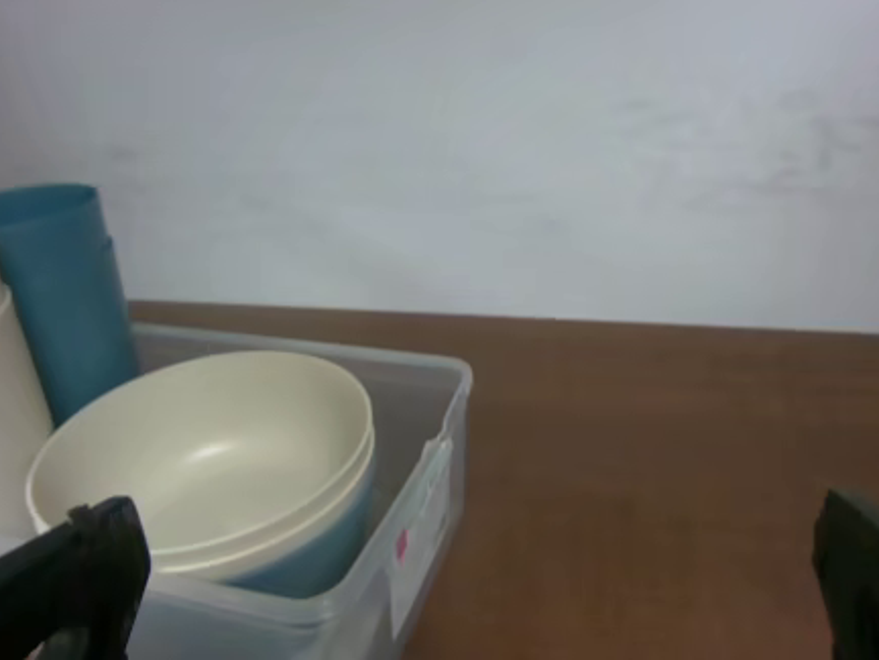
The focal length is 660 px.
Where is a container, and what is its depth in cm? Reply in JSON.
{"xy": [206, 620], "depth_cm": 24.8}
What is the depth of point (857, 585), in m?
0.084
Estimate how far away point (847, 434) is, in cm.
46.7
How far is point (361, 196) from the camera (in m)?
0.667
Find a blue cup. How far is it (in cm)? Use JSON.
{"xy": [43, 221], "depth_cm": 34.7}
